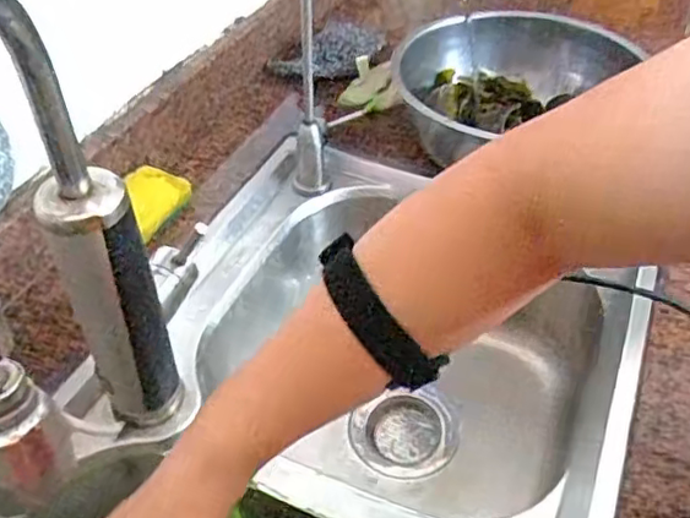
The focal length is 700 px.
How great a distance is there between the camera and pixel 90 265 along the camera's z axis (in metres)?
0.409

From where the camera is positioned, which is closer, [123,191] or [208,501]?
[208,501]

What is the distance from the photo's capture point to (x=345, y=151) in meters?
0.743

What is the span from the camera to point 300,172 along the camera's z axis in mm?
704

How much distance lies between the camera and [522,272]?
1.049 ft

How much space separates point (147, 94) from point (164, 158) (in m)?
0.067

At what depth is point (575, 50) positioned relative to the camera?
75.1 cm

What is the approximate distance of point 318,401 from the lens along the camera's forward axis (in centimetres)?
34.6

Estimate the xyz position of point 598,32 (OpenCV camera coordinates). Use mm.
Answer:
(265, -237, 717)

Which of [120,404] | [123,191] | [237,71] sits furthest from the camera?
[237,71]

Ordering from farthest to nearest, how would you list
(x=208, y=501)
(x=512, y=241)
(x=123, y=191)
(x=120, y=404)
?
(x=120, y=404)
(x=123, y=191)
(x=208, y=501)
(x=512, y=241)

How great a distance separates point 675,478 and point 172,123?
1.819 ft

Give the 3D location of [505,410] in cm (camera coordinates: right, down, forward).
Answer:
(16.0, 15.1, 70.6)

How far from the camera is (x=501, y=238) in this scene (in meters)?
0.315

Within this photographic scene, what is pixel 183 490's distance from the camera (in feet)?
1.119

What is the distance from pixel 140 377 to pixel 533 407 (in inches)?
15.79

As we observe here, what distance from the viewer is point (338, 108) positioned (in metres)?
0.799

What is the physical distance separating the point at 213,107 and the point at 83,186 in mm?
401

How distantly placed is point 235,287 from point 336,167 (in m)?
0.177

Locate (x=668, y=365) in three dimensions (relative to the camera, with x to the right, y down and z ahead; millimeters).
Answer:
(245, 80, 535)

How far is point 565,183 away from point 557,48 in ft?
1.736

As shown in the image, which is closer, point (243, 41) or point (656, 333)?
point (656, 333)

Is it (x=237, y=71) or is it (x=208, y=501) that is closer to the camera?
(x=208, y=501)
